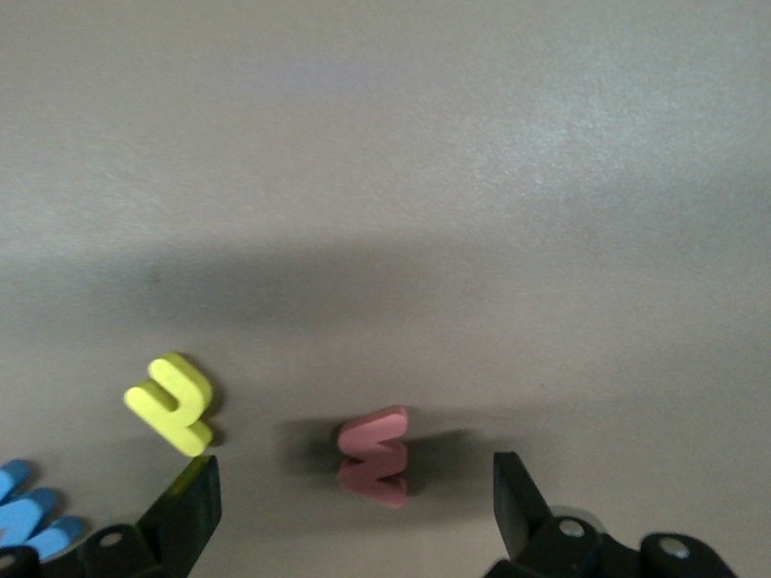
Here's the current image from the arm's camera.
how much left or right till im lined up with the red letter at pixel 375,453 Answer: right by 0.6 centimetres
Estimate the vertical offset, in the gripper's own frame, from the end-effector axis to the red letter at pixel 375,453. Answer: up by 0.3 centimetres
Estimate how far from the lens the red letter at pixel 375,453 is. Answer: 16.3 centimetres
